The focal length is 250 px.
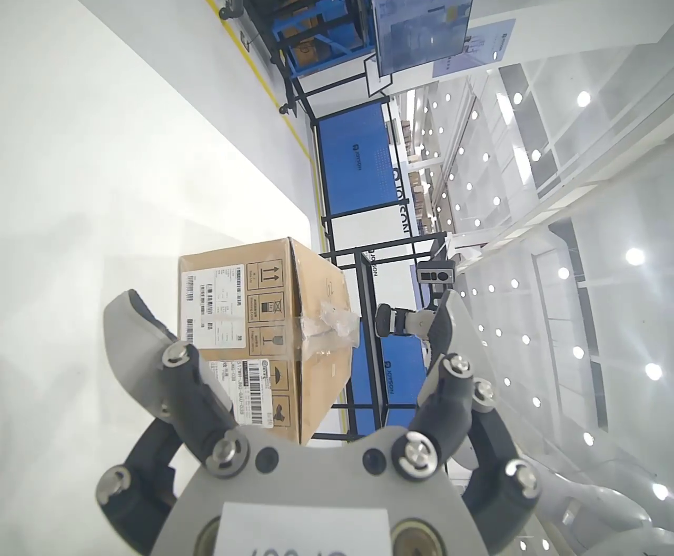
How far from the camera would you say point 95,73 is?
9.61 inches

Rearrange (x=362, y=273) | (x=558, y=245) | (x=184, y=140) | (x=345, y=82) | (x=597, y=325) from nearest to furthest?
(x=184, y=140), (x=362, y=273), (x=345, y=82), (x=597, y=325), (x=558, y=245)

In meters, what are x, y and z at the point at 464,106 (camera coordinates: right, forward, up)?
(2.405, 4.094, 2.991)

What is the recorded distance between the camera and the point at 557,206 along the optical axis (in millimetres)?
3680

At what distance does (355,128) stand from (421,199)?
2244 mm

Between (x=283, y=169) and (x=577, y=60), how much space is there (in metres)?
4.056

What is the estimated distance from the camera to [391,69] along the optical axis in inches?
95.40

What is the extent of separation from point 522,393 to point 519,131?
174.93 inches

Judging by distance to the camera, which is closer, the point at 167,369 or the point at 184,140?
the point at 167,369

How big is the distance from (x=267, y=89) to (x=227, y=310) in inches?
109.18

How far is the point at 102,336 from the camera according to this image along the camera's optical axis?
236 mm

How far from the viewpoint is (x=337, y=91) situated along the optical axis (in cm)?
322.4

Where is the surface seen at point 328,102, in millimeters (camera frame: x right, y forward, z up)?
(84, 3406, 2490)

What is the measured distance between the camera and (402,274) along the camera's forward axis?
10.200 ft

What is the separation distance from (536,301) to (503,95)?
11.317 ft

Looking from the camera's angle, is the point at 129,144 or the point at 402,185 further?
the point at 402,185

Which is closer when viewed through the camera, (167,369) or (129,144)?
(167,369)

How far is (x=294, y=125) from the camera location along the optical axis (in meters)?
2.903

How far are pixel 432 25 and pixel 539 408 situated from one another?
5.589 metres

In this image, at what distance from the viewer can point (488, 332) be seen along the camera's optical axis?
5108 mm

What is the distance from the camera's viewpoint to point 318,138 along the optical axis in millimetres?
3632

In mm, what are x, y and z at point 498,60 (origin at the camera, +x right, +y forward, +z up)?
(2131, 2803, 2682)

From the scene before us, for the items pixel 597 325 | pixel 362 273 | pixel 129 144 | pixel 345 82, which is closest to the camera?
pixel 129 144
